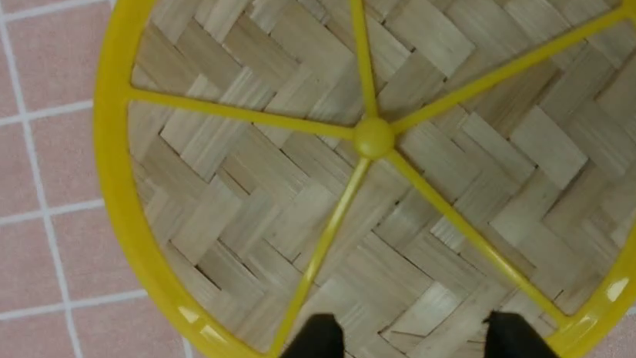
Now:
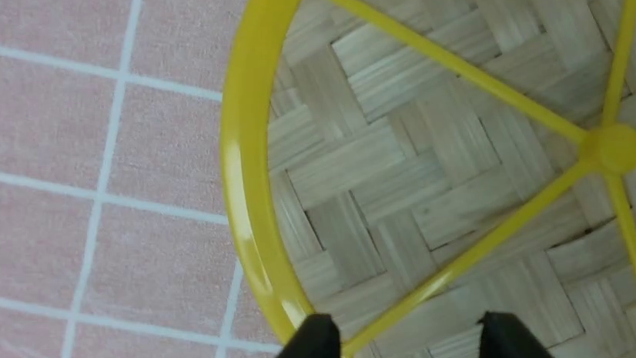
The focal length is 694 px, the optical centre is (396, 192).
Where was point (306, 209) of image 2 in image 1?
[195, 264]
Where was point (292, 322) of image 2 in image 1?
[222, 351]
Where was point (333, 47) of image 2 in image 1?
[161, 136]
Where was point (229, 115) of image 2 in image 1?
[113, 216]
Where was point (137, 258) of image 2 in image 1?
[109, 340]
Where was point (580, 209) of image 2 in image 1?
[383, 189]
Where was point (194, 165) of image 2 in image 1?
[119, 258]
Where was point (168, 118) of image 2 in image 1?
[87, 230]
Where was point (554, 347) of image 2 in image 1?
[418, 301]
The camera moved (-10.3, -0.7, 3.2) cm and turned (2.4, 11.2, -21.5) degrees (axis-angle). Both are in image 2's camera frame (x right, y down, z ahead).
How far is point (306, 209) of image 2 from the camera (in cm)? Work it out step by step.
Match in image 1: (195, 264)
Lens distortion: small
Corrected for the turn = (195, 264) rotated by (-2.4, -11.2, 21.5) degrees = (20, 188)
Parallax in x = 20 - 306 = -286 px
Pixels from centre = 20 - 396 = -376 px
Depth = (focal length * move right - pixels from centre * move ahead) / parallax = (694 * (-10.3) - (-376) * 3.2) / (-286) = (-7148.2 - (-1203.2)) / (-286) = -5945 / (-286) = 20.8 cm
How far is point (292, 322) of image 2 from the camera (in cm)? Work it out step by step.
Match in image 1: (222, 351)
Lens distortion: small
Corrected for the turn = (222, 351) rotated by (-2.4, -11.2, 21.5) degrees = (11, 287)
Parallax in x = 11 - 292 = -281 px
Pixels from centre = 11 - 396 = -385 px
Depth = (focal length * move right - pixels from centre * move ahead) / parallax = (694 * (-10.3) - (-385) * 3.2) / (-281) = (-7148.2 - (-1232)) / (-281) = -5916.2 / (-281) = 21.1 cm
